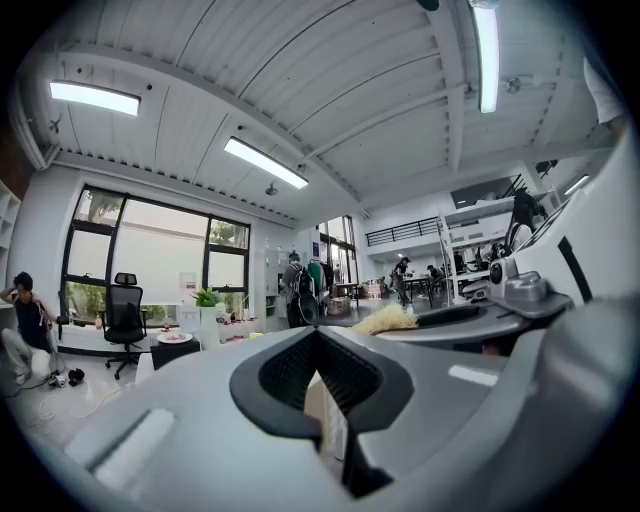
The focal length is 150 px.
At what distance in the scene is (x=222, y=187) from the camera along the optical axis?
247.4 cm

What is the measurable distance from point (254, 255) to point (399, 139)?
3350 millimetres

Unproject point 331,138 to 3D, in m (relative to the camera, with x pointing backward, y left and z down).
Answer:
(-1.715, -0.204, -1.524)

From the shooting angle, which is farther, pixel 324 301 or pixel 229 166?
pixel 324 301

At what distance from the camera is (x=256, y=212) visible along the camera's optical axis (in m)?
3.268

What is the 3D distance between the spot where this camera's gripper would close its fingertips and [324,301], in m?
4.464

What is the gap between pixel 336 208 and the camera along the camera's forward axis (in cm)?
347.9

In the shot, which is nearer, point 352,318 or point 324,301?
point 352,318

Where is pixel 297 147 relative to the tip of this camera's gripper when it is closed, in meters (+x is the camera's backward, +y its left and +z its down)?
(-1.545, 0.241, -1.377)

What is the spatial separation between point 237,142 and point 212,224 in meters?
2.136

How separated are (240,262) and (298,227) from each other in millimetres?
1856

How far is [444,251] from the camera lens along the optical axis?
80.76 inches

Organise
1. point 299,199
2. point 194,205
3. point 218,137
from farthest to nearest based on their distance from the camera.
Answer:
point 299,199, point 194,205, point 218,137

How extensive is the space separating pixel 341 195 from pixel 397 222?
14.068ft

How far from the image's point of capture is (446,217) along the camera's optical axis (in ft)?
5.534

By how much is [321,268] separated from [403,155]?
3.379 metres

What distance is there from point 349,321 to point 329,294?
4.802 ft

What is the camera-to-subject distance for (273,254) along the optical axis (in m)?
3.045

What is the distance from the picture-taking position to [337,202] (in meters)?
3.461

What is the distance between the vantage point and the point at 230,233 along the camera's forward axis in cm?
310.5

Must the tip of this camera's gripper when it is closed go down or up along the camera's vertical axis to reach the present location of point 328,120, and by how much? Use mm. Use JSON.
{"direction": "up", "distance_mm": 1624}

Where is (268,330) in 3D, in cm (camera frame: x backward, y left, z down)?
(-264.1, 91.6, 149.5)

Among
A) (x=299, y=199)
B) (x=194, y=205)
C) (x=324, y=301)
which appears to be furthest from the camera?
(x=324, y=301)

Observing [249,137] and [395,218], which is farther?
[395,218]

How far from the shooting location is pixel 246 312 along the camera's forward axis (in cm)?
278.9

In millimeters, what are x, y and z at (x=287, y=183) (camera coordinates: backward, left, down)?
(-2633, 533, -1297)

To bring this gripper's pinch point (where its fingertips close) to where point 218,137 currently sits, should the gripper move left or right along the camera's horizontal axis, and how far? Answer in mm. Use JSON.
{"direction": "left", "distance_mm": 1264}
